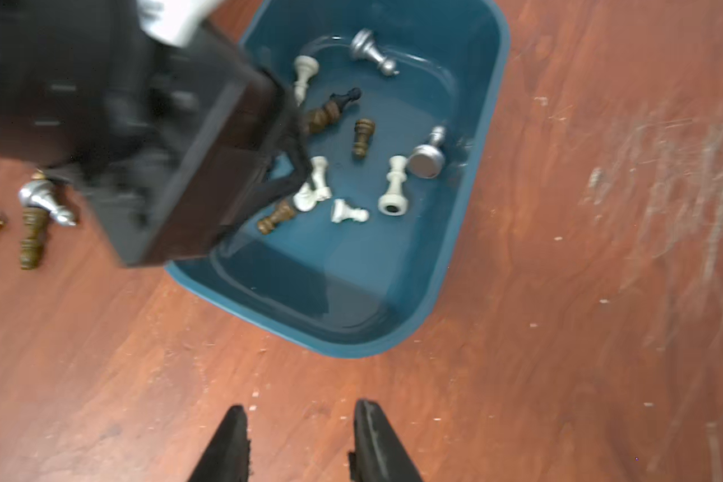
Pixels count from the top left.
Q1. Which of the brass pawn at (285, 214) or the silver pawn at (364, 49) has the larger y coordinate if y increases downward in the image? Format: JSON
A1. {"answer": "the brass pawn"}

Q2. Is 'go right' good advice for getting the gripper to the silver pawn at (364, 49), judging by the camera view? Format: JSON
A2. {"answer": "yes"}

